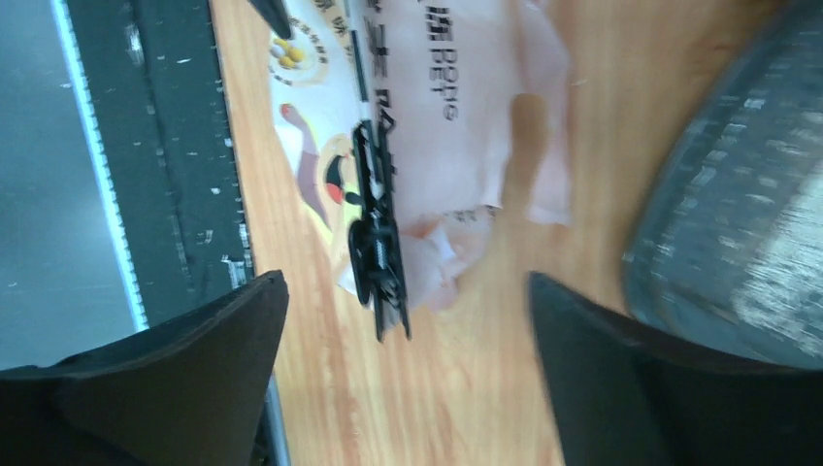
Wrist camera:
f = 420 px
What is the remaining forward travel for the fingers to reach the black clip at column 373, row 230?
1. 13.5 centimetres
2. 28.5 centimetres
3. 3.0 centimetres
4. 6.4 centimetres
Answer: 3. 3.0 centimetres
